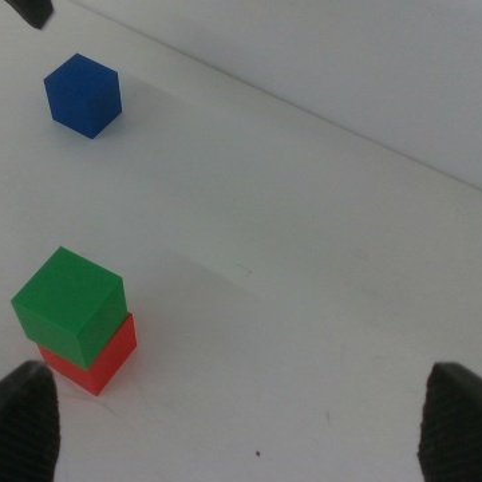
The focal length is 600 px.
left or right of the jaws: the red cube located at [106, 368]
left
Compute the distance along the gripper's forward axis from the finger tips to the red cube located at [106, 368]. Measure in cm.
28.3
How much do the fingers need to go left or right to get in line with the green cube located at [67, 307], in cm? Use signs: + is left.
+9.7
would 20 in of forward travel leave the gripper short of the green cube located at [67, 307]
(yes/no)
no
